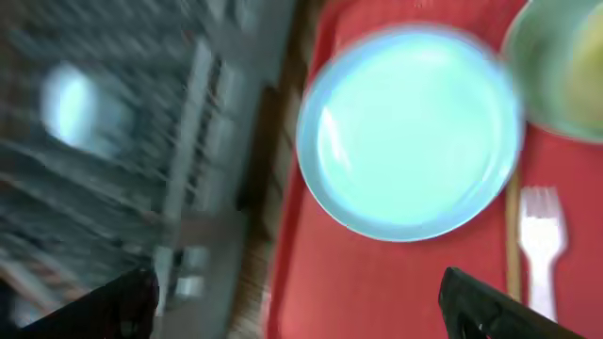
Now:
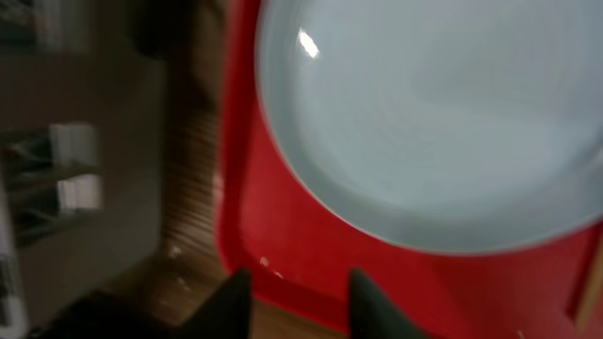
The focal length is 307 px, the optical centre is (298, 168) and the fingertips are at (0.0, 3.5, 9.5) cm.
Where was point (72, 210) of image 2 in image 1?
[185, 295]
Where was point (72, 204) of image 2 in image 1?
[184, 292]
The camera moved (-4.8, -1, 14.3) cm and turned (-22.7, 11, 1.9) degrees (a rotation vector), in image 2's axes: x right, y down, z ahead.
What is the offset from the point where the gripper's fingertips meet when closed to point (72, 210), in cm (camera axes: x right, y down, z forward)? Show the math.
Same point in image 1: (185, 295)
Lens distortion: small
Without the rotation = (185, 295) rotated by (22.7, -11, -1.9) degrees = (127, 176)
Parallax in x = 127 - 72 = 55 px
Pixels from centre = 127 - 298 = -171 px
Depth = (focal length · move right - pixels from centre · move ahead) / parallax = (307 · (-4.8) - (-171) · 14.3) / 55 = (-1473.6 - (-2445.3)) / 55 = 971.7 / 55 = 17.7 cm
Right of the camera ≈ -13.2 cm
Down from the camera ≈ 2.5 cm
From the fingertips = (right, down, depth) - fingertips = (-13.2, 2.5, 17.7) - (0.0, 3.5, 9.5) = (-13.2, -1.0, 8.2) cm
Between the fingers? no
